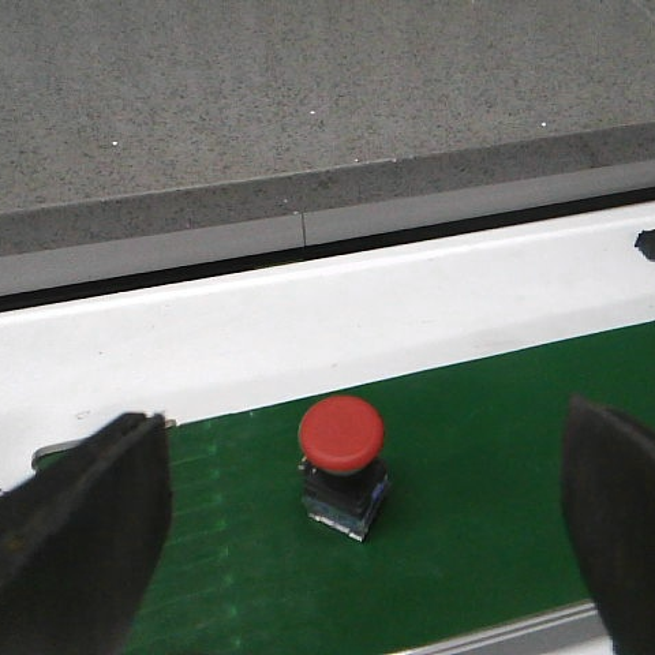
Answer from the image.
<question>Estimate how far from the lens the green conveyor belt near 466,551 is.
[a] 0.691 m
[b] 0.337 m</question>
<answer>[b]</answer>
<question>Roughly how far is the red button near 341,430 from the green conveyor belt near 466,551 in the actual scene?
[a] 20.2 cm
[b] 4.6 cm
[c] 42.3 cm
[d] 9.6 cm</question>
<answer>[d]</answer>
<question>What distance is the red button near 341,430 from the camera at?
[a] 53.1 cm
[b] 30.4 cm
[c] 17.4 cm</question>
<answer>[b]</answer>
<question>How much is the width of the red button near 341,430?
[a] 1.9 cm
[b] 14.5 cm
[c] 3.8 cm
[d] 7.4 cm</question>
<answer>[c]</answer>
